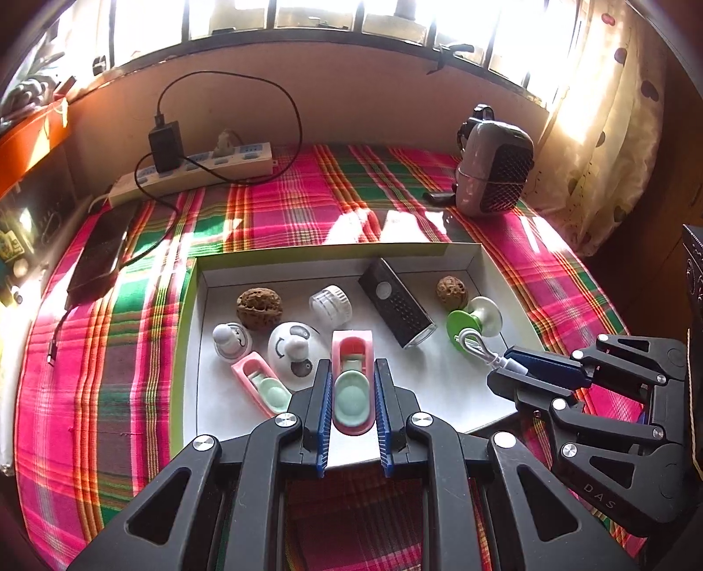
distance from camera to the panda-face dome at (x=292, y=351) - 152 mm.
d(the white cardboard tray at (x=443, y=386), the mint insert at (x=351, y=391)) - 98 mm.
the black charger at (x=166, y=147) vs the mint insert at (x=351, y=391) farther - The black charger.
